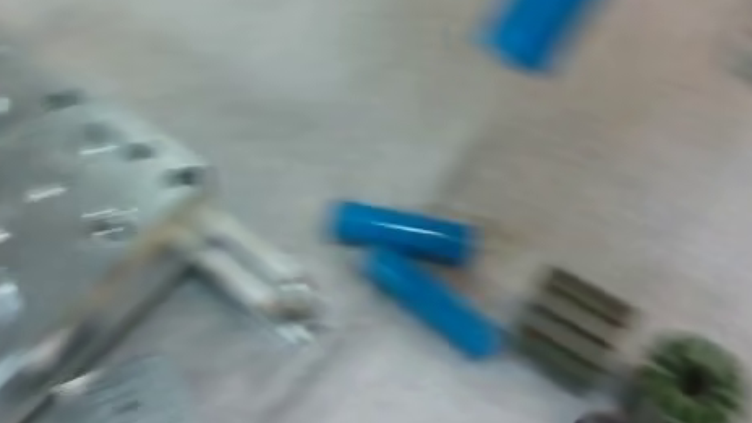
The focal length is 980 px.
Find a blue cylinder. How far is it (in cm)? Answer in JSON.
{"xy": [443, 310], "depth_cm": 42.2}
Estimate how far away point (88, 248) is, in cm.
38.9
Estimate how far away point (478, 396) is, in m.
0.414
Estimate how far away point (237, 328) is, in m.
0.432
